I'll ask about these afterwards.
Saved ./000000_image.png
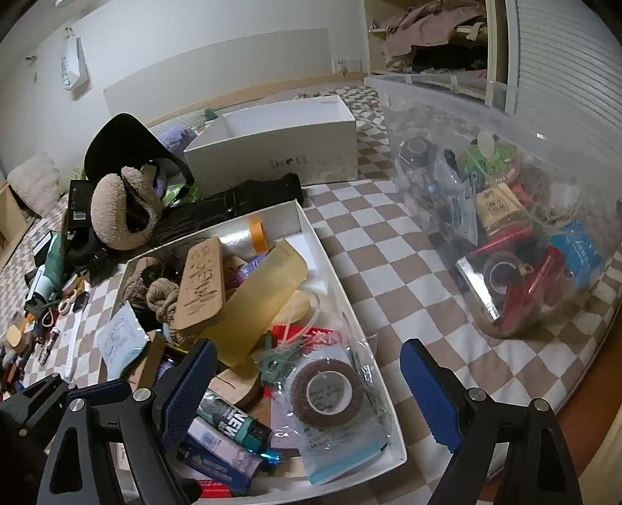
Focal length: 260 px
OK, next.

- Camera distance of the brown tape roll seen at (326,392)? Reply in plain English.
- The estimated depth of the brown tape roll seen at (326,392) from the camera is 5.5 in.
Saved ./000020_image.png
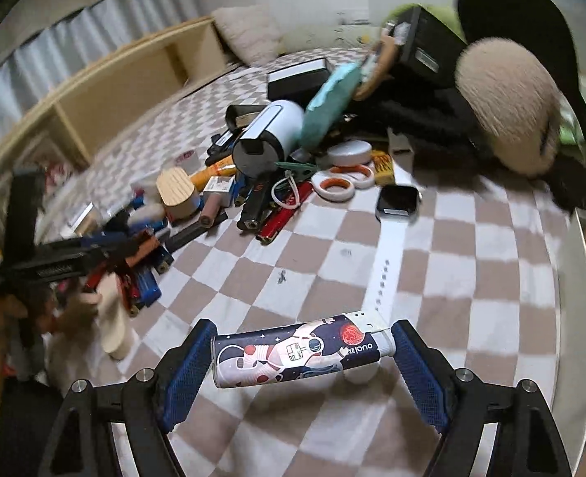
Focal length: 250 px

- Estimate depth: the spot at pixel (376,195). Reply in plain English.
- The spot at pixel (376,195) lies at roughly 9.0 in from the camera.
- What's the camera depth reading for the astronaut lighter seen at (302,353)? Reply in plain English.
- From where the picture was taken, the astronaut lighter seen at (302,353) is about 3.8 in away.
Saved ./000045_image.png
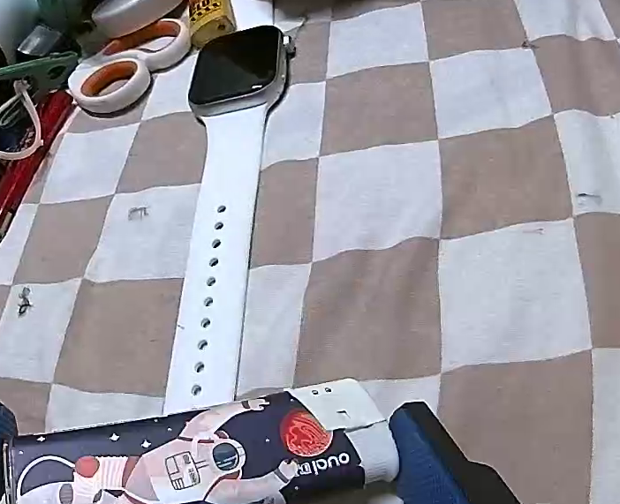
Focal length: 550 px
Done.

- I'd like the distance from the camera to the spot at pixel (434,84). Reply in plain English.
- The z-distance from the camera to the spot at pixel (434,84) is 7.0 in.
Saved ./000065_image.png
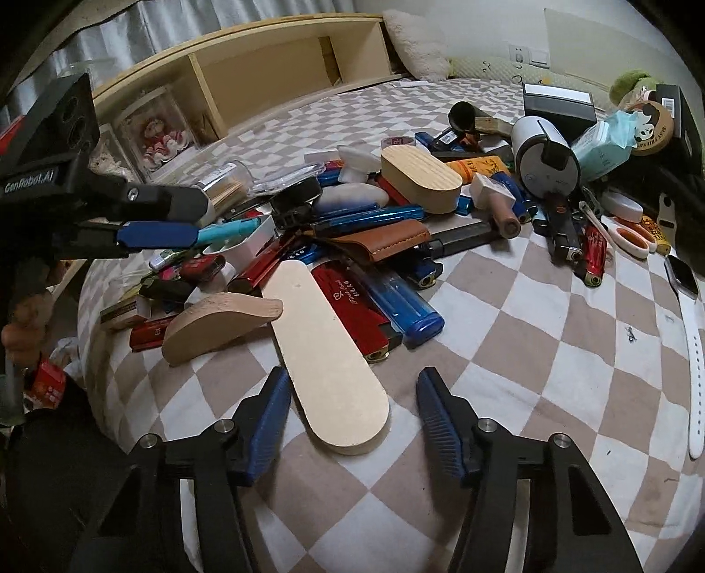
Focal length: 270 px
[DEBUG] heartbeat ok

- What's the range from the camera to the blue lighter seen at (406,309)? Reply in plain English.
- The estimated depth of the blue lighter seen at (406,309) from the camera is 5.5 in.
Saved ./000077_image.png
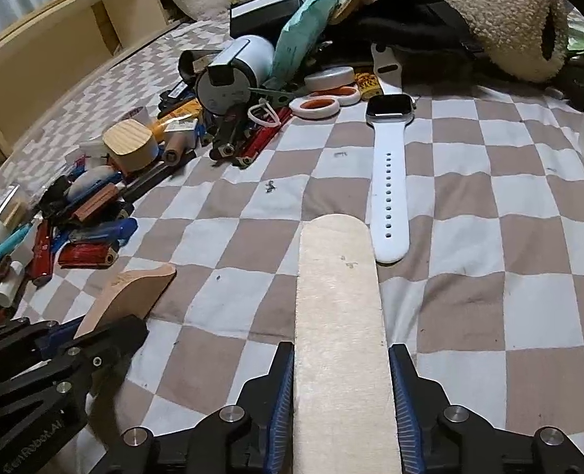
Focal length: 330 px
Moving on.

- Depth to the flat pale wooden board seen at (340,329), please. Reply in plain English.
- Relative to the camera, the flat pale wooden board seen at (340,329) sits at a depth of 4.5 in.
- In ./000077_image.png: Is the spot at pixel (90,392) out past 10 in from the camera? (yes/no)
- no
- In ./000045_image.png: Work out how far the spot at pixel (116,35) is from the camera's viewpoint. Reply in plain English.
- The range from the camera to the spot at pixel (116,35) is 9.7 in.
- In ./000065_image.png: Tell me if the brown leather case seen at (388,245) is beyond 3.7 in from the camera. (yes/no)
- yes
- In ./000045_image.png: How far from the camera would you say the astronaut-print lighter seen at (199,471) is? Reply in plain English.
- The range from the camera to the astronaut-print lighter seen at (199,471) is 3.8 in.
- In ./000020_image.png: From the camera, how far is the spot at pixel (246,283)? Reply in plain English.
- The spot at pixel (246,283) appears at a camera distance of 7.9 in.
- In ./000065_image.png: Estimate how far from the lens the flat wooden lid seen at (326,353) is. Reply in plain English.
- Relative to the camera, the flat wooden lid seen at (326,353) sits at a depth of 4.8 in.
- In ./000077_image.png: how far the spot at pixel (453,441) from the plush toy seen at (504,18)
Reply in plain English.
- Measured point to point, the spot at pixel (453,441) and the plush toy seen at (504,18) are 12.5 in apart.
